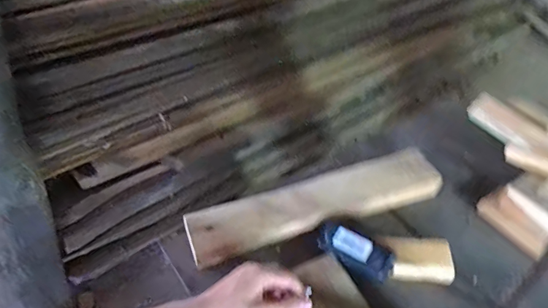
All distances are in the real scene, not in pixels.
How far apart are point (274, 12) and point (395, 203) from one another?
3.618 ft

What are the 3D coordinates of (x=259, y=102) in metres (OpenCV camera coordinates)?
(-0.052, -0.184, 1.544)

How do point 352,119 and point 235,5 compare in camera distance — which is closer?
point 235,5

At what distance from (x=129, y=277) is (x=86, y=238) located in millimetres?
173

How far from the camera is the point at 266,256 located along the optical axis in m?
0.608

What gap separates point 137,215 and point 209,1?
2.431 feet

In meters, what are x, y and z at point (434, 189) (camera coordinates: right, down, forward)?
(0.255, 0.056, 0.681)

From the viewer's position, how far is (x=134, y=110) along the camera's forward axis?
1358 millimetres

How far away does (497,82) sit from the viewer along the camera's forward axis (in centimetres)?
213.6

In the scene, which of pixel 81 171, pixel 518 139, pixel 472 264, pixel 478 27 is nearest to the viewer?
pixel 472 264

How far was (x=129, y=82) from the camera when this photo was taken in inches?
54.52

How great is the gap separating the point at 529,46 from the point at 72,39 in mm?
2233

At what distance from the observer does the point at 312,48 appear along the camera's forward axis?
5.440ft

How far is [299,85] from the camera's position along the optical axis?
1636 millimetres

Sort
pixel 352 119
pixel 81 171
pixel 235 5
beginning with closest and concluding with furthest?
pixel 81 171 → pixel 235 5 → pixel 352 119

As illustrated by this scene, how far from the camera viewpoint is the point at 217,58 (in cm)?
148.1

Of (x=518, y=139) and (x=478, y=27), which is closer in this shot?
(x=518, y=139)

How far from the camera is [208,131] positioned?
1458 millimetres

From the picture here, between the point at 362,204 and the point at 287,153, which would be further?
the point at 287,153

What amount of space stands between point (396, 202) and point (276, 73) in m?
1.012

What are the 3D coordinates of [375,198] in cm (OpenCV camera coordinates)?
(14.9, 6.5, 63.1)

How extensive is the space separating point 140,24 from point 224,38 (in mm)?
280

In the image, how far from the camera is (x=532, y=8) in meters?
2.442
